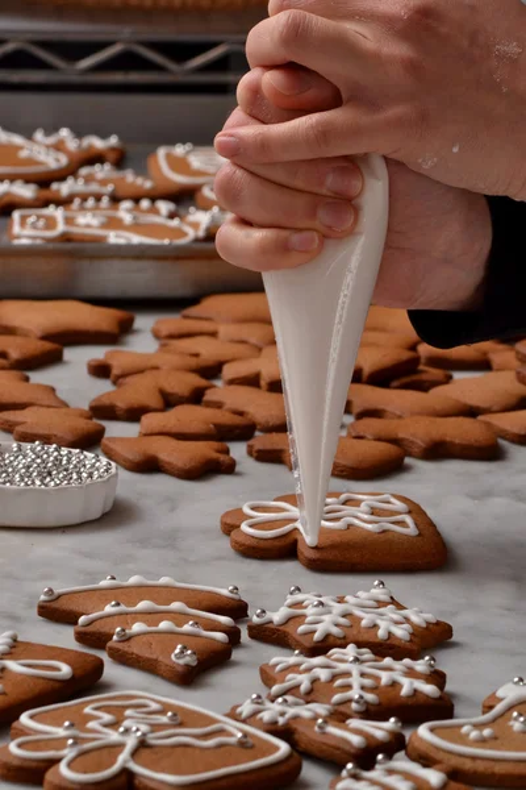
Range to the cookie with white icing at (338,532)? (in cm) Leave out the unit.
85.7
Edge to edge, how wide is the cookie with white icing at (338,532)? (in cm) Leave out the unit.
7.6
